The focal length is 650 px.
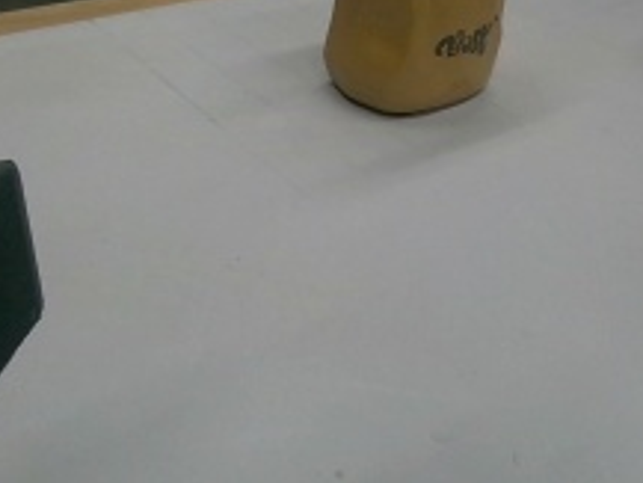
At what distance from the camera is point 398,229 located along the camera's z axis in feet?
0.749

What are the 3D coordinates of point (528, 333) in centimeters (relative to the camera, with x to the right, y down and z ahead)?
(6.1, 2.7, 19.1)

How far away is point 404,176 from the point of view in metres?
0.255

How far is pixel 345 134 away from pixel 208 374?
0.141m

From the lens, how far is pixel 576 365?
0.181 m

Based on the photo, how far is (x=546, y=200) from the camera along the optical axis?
246mm

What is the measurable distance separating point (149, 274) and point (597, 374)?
0.137m

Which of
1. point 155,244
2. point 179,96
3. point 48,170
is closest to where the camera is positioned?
point 155,244

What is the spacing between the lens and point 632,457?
159 millimetres

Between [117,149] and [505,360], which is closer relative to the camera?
[505,360]

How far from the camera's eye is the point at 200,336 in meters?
0.186

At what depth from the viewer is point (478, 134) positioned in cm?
28.5

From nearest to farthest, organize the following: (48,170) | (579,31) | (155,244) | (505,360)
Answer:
(505,360), (155,244), (48,170), (579,31)

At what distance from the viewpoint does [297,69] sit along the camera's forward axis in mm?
334

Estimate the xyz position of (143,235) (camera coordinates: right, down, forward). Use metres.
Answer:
(-0.061, -0.002, 0.220)

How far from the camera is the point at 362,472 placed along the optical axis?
154mm

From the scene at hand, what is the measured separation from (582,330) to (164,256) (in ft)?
0.436

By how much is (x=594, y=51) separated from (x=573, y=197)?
162 millimetres

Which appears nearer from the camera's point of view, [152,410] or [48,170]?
[152,410]

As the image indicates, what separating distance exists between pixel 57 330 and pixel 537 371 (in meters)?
0.136

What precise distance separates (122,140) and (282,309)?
4.79 inches

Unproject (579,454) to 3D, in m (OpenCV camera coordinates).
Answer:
(0.064, 0.053, 0.159)

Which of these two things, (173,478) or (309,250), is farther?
(309,250)
